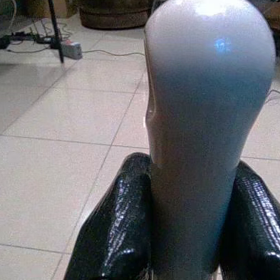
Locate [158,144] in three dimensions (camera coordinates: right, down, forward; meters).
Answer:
(0.004, 0.001, 0.061)

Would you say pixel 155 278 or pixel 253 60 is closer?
pixel 253 60

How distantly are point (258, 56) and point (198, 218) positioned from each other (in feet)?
0.122

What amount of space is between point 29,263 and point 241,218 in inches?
33.67

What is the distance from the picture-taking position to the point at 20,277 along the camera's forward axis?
0.764 m

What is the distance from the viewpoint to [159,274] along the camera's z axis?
79 millimetres

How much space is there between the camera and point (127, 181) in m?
0.068

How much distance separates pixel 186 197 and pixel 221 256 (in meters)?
0.025

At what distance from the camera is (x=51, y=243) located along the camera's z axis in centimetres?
83.5

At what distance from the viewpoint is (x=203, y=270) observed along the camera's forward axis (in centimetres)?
7.6

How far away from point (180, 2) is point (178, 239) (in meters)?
0.054

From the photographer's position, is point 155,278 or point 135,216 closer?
point 135,216

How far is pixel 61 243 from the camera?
0.833m

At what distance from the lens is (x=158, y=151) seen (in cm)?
6.2

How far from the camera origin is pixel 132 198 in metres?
0.064

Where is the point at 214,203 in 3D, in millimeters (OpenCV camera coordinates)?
(17, 14, 63)
